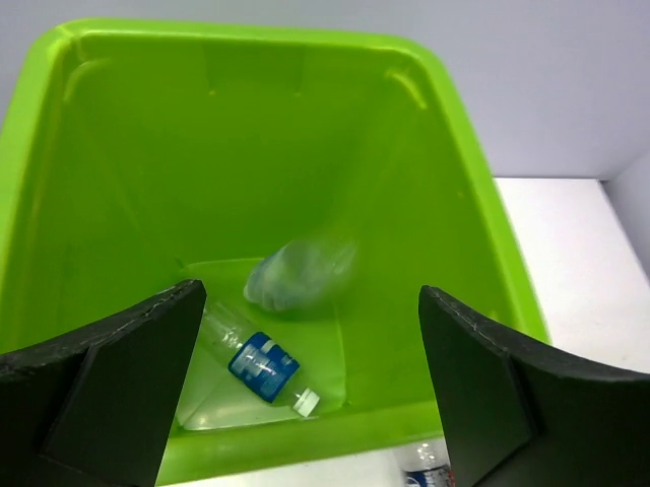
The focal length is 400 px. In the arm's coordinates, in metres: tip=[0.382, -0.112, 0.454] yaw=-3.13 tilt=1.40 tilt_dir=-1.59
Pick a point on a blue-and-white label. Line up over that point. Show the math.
Blue-and-white label: at (262, 365)
Spot straight below the gripper: (259, 419)
Error right in the image ≈ -0.003 m
Error up in the image ≈ 0.056 m
Image right, in the arm's axes = (cos(yaw), sin(yaw)) = (cos(-3.13), sin(-3.13)) = (-1.000, -0.012)
Image up, in the arm's axes = (-sin(yaw), cos(yaw)) = (0.012, -1.000)
Move = error right × image right + error up × image up = -0.003 × (-1.000, -0.012) + 0.056 × (0.012, -1.000) = (0.004, -0.056) m
Target = tip + move = (0.382, -0.112) + (0.004, -0.056) = (0.386, -0.168) m
Length of the move = √(0.004² + (-0.056)²) = 0.056 m
Lined up to begin with (within 0.02 m)? 0.056 ≥ 0.02, so no
